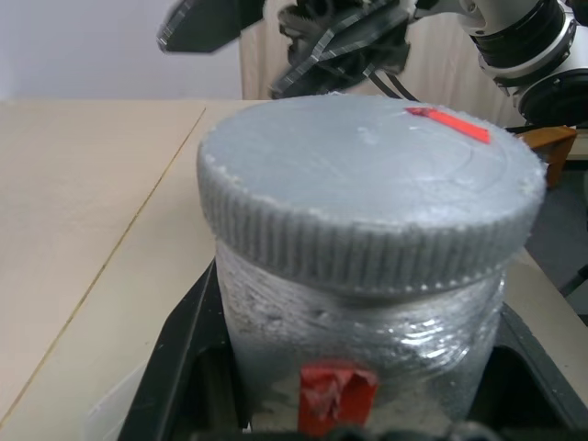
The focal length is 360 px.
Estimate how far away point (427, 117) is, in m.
0.065
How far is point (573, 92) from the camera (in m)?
0.272
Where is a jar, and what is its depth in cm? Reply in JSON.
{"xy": [347, 229], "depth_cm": 4.8}
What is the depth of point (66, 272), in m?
0.312
